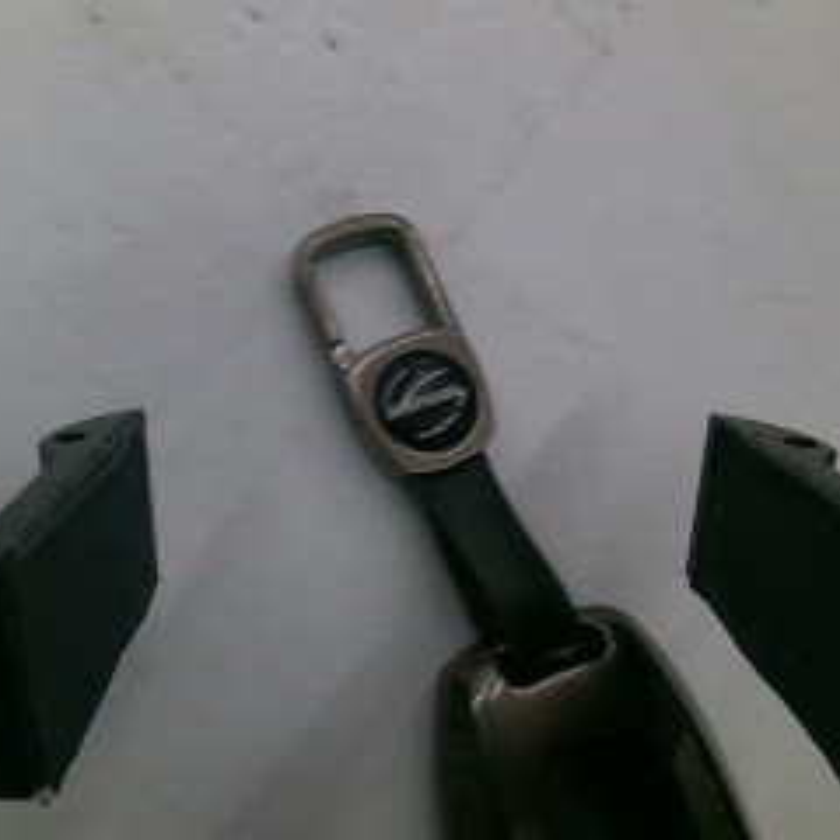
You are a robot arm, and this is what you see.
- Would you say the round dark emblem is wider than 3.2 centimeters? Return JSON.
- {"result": false}
